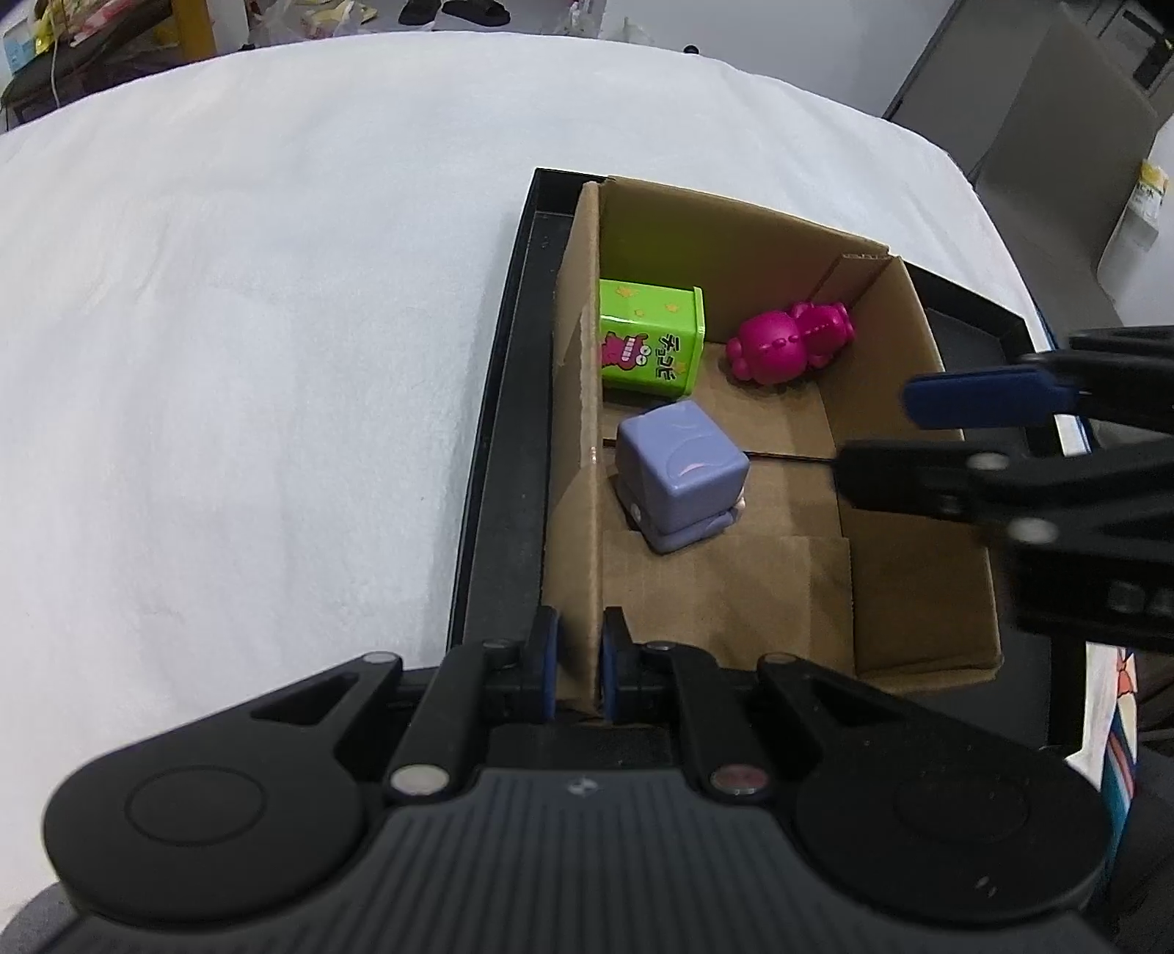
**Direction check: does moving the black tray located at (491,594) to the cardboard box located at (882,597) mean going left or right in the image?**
right

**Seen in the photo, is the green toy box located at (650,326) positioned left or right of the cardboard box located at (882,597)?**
left

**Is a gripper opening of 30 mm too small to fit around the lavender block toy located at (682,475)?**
Yes

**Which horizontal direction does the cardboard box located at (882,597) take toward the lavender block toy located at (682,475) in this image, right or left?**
left

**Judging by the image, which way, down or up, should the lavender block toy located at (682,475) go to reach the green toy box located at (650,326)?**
up

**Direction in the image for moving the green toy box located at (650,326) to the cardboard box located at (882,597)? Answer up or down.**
down

